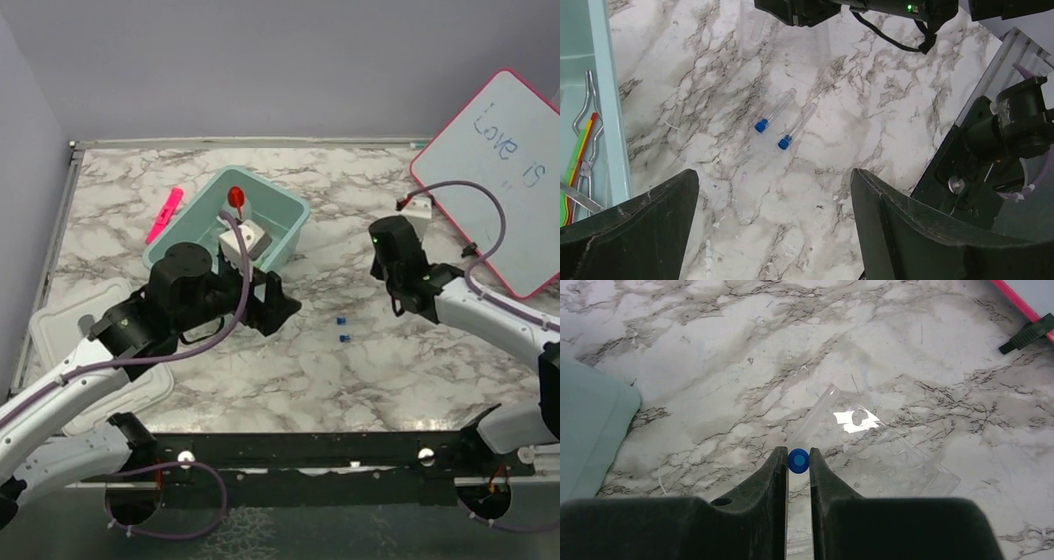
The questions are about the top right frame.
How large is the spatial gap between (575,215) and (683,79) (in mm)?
202

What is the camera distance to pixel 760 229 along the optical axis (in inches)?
14.67

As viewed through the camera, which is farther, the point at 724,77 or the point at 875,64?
the point at 875,64

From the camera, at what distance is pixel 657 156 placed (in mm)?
363

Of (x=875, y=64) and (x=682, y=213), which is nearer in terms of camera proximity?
(x=682, y=213)

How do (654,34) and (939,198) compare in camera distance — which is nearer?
(654,34)

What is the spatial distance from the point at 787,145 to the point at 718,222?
13.1 cm

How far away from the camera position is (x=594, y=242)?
6.5cm

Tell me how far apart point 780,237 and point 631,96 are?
0.256 meters

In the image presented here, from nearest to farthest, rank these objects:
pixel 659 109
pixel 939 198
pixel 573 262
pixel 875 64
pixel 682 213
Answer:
pixel 573 262, pixel 682 213, pixel 659 109, pixel 939 198, pixel 875 64

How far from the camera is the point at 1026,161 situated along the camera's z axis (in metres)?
0.539

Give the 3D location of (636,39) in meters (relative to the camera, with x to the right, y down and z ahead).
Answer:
(-0.231, -0.136, 0.405)

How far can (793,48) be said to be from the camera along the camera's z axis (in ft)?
1.562

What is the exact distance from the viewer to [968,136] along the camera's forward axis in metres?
0.498

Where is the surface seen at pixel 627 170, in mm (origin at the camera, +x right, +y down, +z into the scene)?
(-132, 22, 219)

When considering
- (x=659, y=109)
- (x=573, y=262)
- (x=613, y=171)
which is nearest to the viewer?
(x=573, y=262)

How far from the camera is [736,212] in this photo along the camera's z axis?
370 millimetres

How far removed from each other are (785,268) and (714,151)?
0.166 metres

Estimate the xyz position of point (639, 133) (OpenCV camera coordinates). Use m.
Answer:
(-0.205, -0.008, 0.365)

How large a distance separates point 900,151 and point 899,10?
274mm

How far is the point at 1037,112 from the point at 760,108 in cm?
34.5

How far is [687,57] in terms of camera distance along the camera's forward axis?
419 millimetres

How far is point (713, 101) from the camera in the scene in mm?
408
